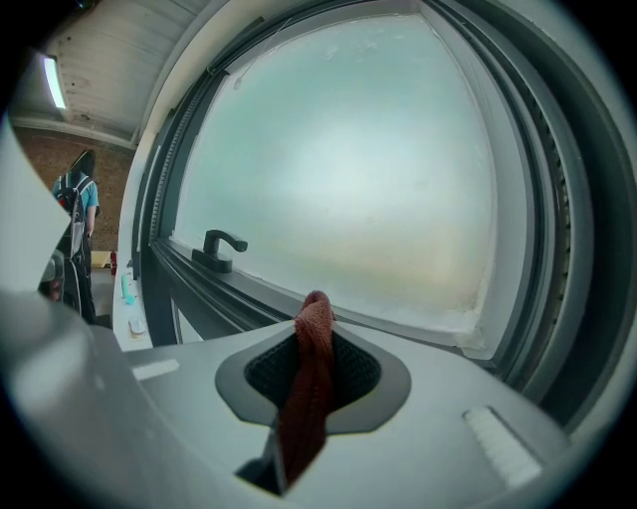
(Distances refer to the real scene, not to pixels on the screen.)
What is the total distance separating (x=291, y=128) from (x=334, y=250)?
20.7cm

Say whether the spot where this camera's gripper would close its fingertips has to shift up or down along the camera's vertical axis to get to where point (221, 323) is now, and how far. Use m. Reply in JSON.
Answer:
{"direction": "down", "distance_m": 0.024}

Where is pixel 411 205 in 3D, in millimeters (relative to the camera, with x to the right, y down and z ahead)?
(96, -46, 136)

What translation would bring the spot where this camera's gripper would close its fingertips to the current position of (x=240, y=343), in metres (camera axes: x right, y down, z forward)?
(-0.032, -0.005, -0.042)

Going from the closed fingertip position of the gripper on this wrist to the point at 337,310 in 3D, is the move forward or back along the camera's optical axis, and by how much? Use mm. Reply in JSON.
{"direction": "forward", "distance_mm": 50}

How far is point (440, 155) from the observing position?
120mm

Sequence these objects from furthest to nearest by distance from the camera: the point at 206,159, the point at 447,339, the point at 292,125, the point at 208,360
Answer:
the point at 206,159, the point at 292,125, the point at 447,339, the point at 208,360

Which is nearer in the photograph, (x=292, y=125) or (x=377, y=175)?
(x=377, y=175)

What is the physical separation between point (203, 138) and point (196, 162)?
0.098 metres

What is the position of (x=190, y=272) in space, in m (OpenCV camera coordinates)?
(-0.208, 0.038, 0.202)

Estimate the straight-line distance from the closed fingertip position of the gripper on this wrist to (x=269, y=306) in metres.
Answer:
0.054

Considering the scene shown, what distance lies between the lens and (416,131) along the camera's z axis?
12.9 cm

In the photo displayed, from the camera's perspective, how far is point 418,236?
133 millimetres

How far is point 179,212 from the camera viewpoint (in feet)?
1.342

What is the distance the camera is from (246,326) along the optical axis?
0.407 ft

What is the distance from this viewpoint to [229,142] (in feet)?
0.922

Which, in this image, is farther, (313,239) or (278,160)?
(278,160)

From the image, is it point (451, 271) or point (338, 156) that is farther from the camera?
point (338, 156)

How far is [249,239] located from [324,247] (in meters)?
0.130

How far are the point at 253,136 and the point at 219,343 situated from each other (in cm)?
33.3

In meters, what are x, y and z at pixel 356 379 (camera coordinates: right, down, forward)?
(0.021, 0.070, 0.065)

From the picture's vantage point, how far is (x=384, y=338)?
0.074 meters

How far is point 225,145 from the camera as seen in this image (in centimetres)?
28.8

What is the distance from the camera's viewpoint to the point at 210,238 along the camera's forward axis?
0.732ft

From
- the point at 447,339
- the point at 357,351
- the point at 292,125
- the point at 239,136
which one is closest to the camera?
the point at 357,351

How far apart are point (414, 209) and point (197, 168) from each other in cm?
56.3

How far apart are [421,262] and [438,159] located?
0.375 ft
